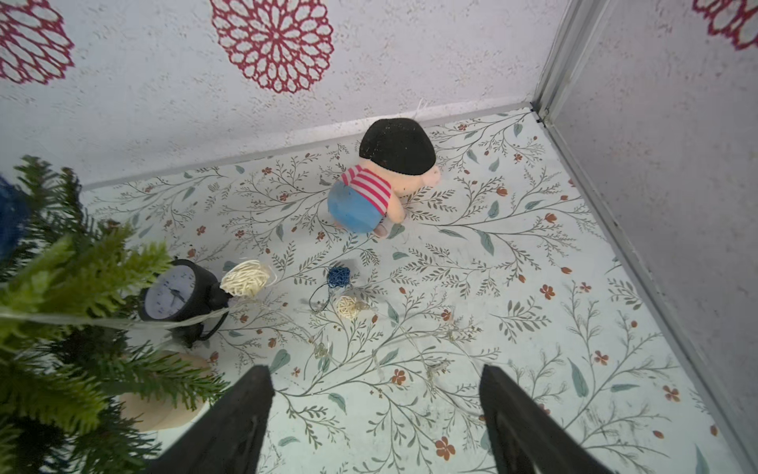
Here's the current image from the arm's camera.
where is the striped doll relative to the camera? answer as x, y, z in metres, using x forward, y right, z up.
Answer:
(0.354, -0.008, 0.048)
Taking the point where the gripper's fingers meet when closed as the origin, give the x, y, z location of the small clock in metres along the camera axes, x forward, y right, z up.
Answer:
(0.262, -0.270, -0.029)
